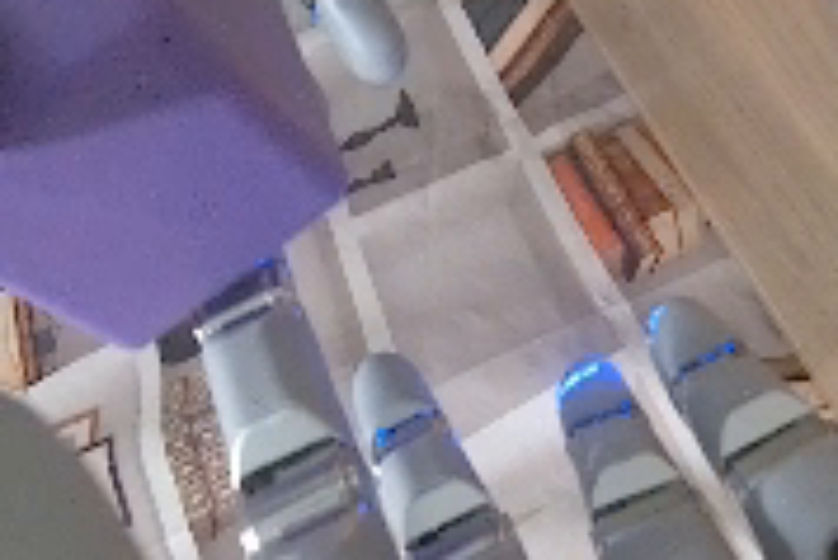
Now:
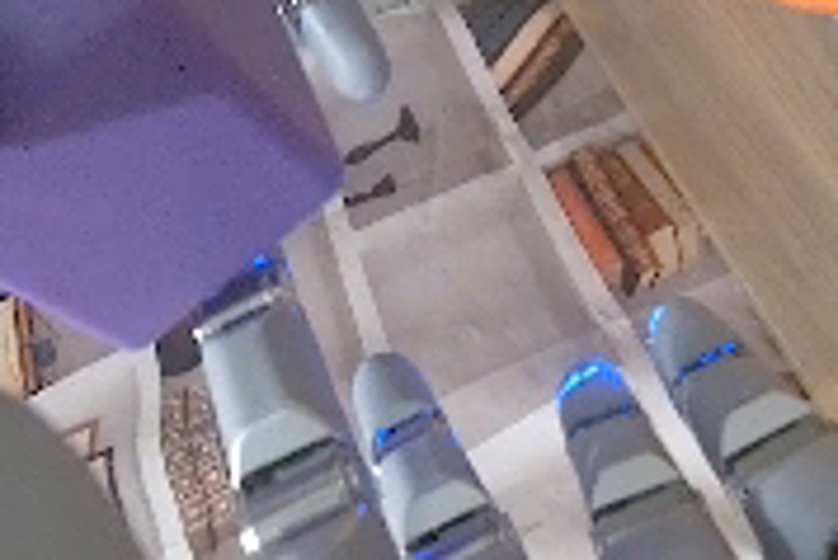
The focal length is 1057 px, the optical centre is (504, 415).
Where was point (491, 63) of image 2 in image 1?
[490, 48]
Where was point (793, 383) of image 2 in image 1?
[793, 367]
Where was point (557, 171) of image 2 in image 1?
[557, 156]
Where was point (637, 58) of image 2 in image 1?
[636, 41]
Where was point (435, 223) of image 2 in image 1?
[434, 209]
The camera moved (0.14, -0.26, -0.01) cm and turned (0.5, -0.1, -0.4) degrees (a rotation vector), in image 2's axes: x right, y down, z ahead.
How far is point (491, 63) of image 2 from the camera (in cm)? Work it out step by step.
Same point in image 1: (490, 48)
Lens distortion: small, but non-square pixels can throw off triangulation
Depth: about 85.1 cm
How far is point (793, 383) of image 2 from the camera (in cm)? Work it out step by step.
Same point in image 1: (793, 367)
Lens distortion: small
Without the rotation = (793, 367) rotated by (-0.5, 0.1, 0.4) degrees = (795, 378)
Parallax in y = 378 - 383 = -5 px, too small to triangulate
Depth: about 60.5 cm
